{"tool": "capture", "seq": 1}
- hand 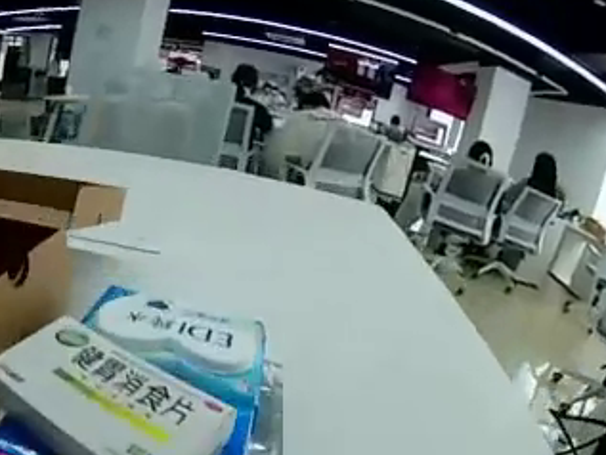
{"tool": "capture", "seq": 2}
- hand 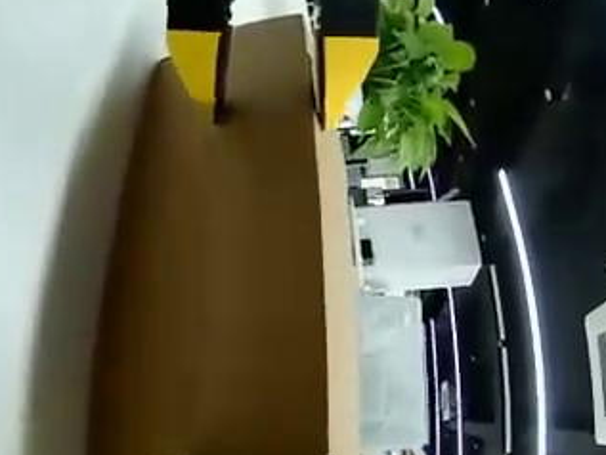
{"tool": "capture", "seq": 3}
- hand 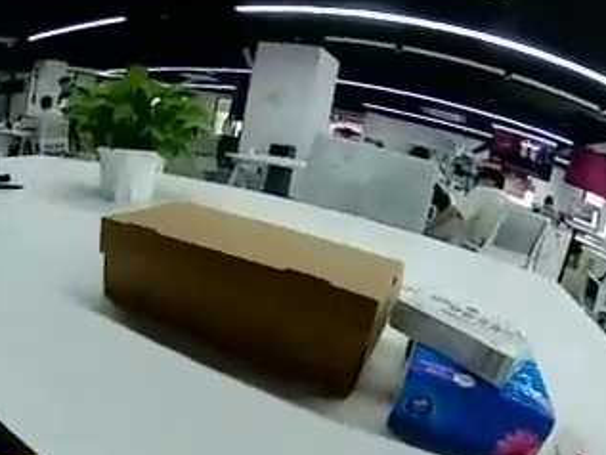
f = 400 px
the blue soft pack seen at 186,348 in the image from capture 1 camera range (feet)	0.8
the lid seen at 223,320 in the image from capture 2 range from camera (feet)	0.4
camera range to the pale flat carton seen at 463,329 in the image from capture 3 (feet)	1.0
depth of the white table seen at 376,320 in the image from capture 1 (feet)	1.6
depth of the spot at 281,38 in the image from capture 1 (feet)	18.1
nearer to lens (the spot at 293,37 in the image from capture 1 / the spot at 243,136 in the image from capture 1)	spot at 243,136 in the image from capture 1
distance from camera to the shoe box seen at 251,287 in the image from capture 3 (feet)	1.1
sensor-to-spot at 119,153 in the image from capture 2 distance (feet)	0.6
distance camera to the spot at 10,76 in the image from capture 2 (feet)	0.4
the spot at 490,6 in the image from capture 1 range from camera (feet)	11.7
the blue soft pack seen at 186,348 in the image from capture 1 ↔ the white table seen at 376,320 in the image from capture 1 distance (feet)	1.0
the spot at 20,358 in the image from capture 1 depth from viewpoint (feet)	0.5
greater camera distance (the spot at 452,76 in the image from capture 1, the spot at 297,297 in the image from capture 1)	spot at 452,76 in the image from capture 1
